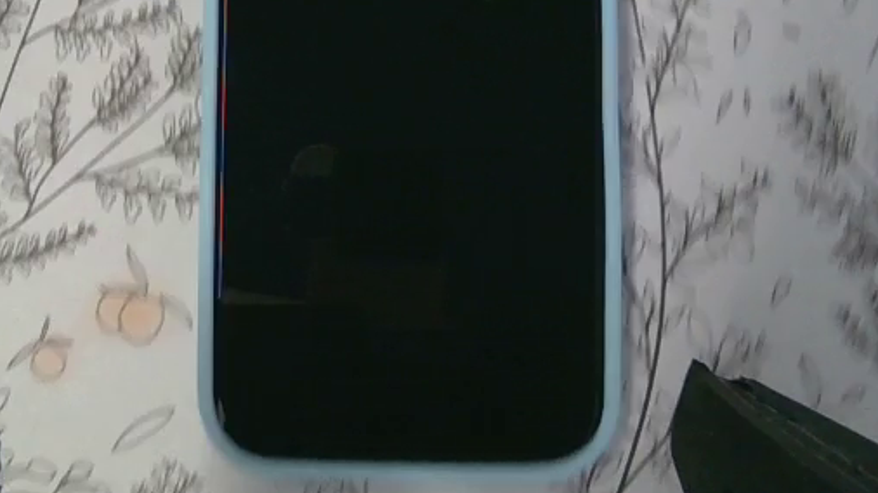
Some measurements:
- sideways and up-down gripper shift to the pale blue phone case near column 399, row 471: right: 1.0 centimetres; down: 4.3 centimetres
- gripper tip distance to the dark phone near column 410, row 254: 5.1 centimetres
- end effector to the pale blue phone case axial: 3.2 centimetres
